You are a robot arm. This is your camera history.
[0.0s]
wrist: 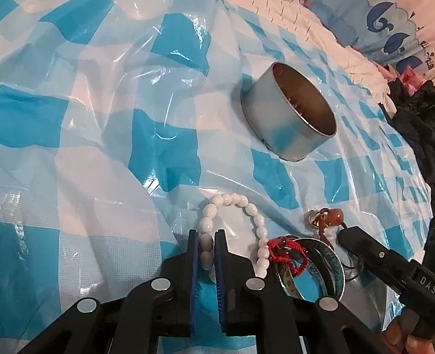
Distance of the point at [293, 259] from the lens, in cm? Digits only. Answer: 16.7
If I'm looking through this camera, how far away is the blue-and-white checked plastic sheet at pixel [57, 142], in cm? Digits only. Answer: 11.3
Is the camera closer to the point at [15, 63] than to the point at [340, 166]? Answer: yes
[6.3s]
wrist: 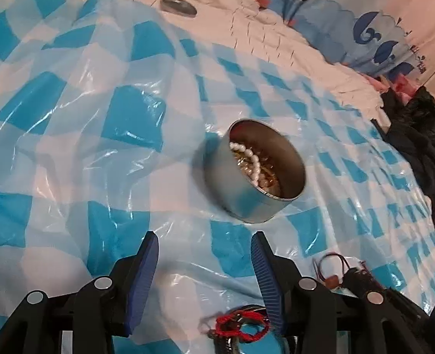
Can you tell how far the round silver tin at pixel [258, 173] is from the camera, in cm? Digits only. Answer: 25.8
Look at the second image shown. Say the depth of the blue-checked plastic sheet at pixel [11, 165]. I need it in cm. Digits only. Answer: 13.5
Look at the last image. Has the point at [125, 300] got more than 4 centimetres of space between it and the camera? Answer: yes
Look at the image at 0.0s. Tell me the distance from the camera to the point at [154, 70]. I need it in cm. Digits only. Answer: 16.6
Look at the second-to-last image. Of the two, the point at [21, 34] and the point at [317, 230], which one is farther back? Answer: point at [317, 230]
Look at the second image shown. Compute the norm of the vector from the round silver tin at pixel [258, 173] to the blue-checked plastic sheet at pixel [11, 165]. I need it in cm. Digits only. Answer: 23.9
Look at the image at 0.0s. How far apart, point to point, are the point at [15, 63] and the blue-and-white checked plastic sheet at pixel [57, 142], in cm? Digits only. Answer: 6.9
